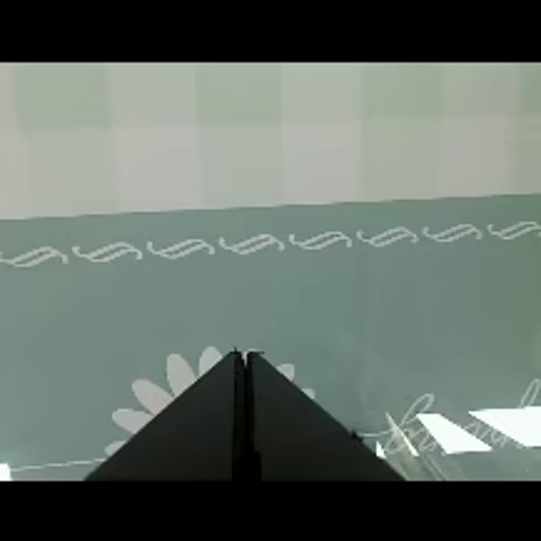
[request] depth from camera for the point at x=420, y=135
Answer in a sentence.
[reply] The distance from the camera to the point at x=420, y=135 is 30.2 cm.
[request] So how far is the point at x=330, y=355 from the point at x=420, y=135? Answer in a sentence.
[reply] As the crow flies, the point at x=330, y=355 to the point at x=420, y=135 is 12.3 cm.
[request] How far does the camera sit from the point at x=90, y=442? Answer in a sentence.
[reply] From the lens, the point at x=90, y=442 is about 31.4 cm away.
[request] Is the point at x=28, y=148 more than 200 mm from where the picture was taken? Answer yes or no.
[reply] Yes
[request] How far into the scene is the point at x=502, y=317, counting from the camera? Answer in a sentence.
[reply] The depth of the point at x=502, y=317 is 33.6 cm.
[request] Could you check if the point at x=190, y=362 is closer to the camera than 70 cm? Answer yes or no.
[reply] Yes
